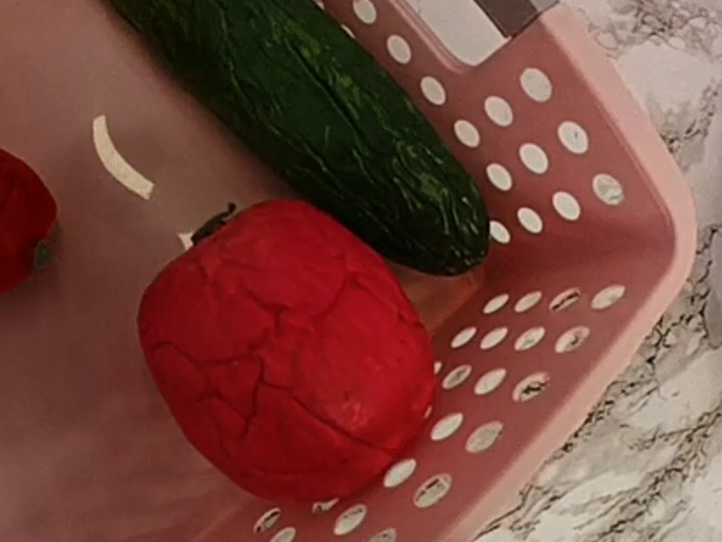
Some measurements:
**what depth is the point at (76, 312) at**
0.150 metres

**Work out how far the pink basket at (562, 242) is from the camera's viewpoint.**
0.148 metres

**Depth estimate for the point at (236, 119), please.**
0.151 metres

